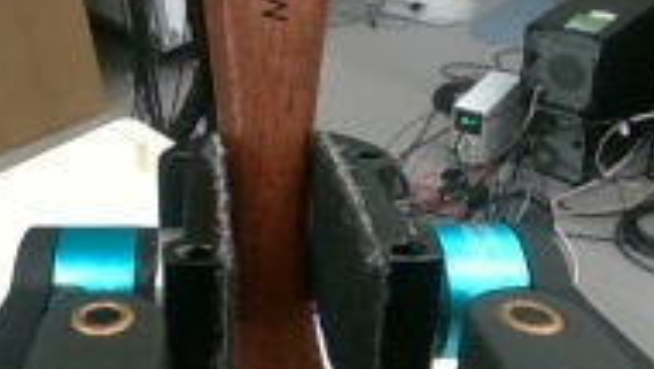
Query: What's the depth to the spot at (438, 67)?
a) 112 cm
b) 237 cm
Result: b)
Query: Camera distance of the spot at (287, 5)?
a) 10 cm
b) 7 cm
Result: a)
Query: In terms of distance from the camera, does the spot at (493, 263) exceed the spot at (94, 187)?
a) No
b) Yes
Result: a)
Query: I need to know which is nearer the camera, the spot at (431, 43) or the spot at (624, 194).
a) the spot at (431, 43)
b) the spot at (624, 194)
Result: b)
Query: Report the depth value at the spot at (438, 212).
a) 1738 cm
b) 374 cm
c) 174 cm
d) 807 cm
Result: c)
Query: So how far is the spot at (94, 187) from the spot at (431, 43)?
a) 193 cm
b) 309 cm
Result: a)
